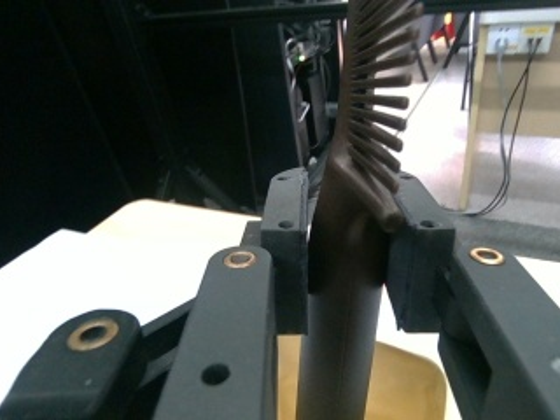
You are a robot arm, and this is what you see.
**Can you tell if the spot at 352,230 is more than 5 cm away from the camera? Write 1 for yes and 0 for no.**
1

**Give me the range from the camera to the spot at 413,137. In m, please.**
2.001 m

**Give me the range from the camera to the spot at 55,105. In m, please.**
1.065 m

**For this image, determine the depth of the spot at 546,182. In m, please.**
1.445 m

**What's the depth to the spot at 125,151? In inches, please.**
51.2 in

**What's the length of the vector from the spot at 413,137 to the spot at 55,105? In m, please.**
1.623 m

